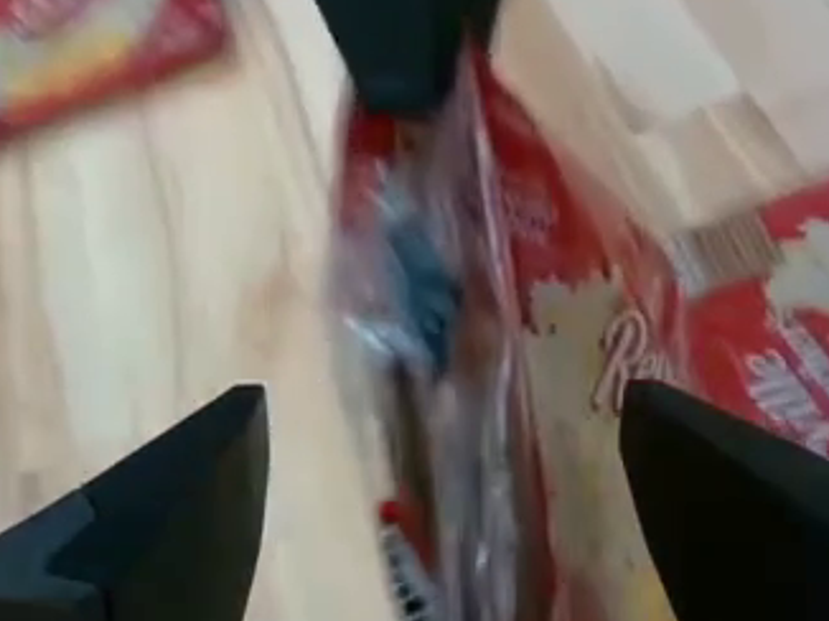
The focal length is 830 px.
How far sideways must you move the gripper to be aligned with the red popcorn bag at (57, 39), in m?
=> 0.162 m to the left
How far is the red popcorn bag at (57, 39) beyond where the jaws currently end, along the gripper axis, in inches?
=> approx. 12.5 in
